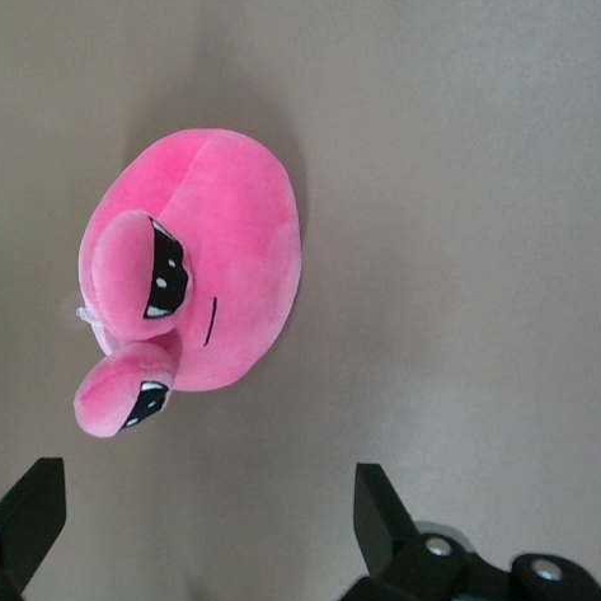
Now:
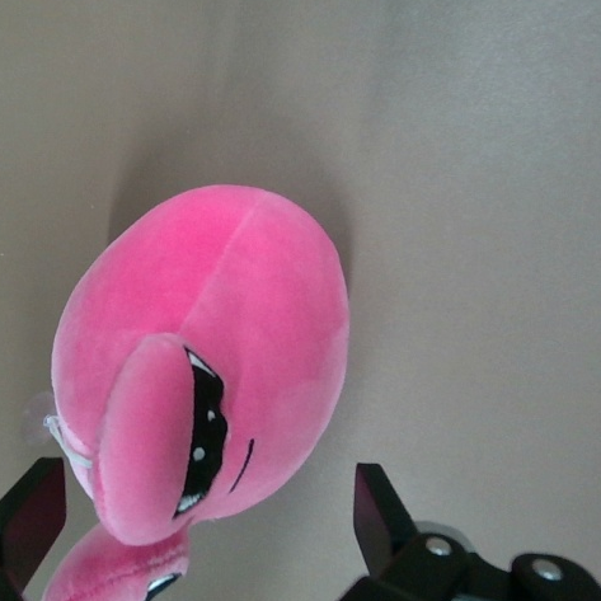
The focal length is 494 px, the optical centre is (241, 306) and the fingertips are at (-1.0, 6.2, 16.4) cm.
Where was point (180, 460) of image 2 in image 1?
[144, 276]
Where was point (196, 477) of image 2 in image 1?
[160, 297]
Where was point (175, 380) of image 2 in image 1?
[139, 229]
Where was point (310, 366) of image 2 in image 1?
[256, 246]
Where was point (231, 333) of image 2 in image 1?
[193, 221]
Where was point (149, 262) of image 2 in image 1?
[137, 182]
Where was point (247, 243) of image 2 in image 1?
[204, 161]
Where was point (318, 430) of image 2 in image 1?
[278, 309]
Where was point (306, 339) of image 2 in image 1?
[252, 226]
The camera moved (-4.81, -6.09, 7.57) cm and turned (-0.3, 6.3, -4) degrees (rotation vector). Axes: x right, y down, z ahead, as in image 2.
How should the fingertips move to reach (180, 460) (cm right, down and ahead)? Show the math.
In image 1: (144, 276)
Lens distortion: small
With the camera's turn undone = (144, 276) rotated by (0.3, -6.3, 4) degrees = (89, 264)
Disparity in y = 264 - 460 = -196 px
Pixels from centre = 264 - 306 = -42 px
Depth = (focal length * move down - pixels from centre * move ahead) / disparity = (494 * (-6.09) - (-42) * 7.57) / (-196) = (-3008.46 - (-317.94)) / (-196) = -2690.52 / (-196) = 13.7 cm
Right of the camera = (x - centre x) * depth / focal length = (180 - 241) * 13.7 / 494 = -1.7 cm
Down from the camera = (y - centre y) * depth / focal length = (460 - 306) * 13.7 / 494 = 4.3 cm
Offset = (right, down, depth) - fingertips = (-1.7, 4.3, 13.7) - (-1.0, 6.2, 16.4) = (-0.7, -1.9, -2.7) cm
Is that point where the fingertips would close? no
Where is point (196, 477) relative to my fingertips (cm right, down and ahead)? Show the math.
In image 1: (160, 297)
Lens distortion: small
With the camera's turn undone = (160, 297) rotated by (0.3, -6.3, 4) degrees = (104, 286)
Disparity in y = 286 - 477 = -191 px
Pixels from centre = 286 - 306 = -20 px
Depth = (focal length * move down - pixels from centre * move ahead) / disparity = (494 * (-6.09) - (-20) * 7.57) / (-191) = (-3008.46 - (-151.4)) / (-191) = -2857.06 / (-191) = 15.0 cm
Right of the camera = (x - centre x) * depth / focal length = (196 - 241) * 15.0 / 494 = -1.4 cm
Down from the camera = (y - centre y) * depth / focal length = (477 - 306) * 15.0 / 494 = 5.2 cm
Offset = (right, down, depth) - fingertips = (-1.4, 5.2, 15.0) - (-1.0, 6.2, 16.4) = (-0.4, -1.0, -1.4) cm
Is that point where the fingertips would close? maybe
